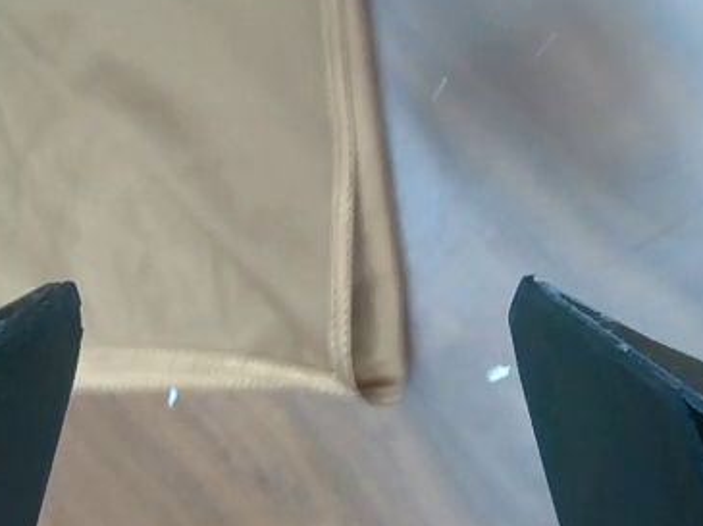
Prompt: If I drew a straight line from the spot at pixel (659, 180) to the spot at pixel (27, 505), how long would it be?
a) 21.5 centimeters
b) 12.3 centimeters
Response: a) 21.5 centimeters

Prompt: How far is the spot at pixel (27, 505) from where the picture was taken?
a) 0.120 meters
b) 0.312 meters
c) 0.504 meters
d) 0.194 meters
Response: a) 0.120 meters

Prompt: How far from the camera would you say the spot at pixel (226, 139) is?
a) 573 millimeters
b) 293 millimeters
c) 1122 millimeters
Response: b) 293 millimeters

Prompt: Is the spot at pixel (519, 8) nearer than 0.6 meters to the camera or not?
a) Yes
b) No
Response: a) Yes

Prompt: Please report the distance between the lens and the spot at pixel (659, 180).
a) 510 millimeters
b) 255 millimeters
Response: b) 255 millimeters

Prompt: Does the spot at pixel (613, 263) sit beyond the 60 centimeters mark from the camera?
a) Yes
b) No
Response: b) No

